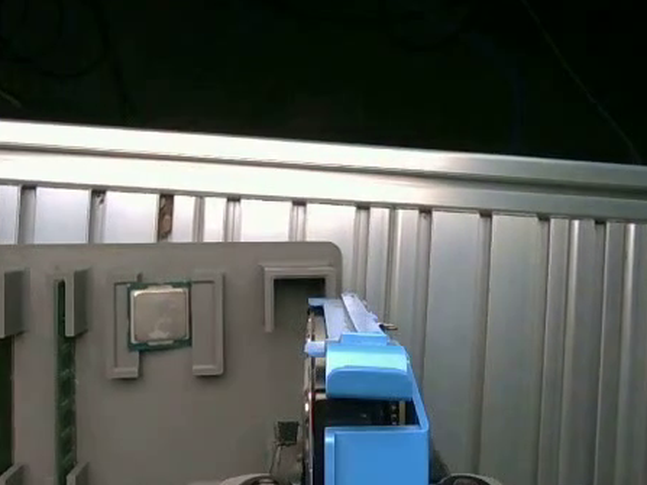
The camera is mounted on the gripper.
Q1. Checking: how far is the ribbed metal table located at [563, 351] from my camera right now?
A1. 36.8 centimeters.

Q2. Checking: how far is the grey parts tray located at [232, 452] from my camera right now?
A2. 34.0 centimeters.

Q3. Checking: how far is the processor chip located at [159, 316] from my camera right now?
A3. 32.6 centimeters.

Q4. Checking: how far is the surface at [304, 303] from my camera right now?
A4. 34.1 centimeters.

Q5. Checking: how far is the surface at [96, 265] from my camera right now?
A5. 32.9 centimeters.

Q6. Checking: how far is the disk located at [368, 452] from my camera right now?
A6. 11.0 centimeters.

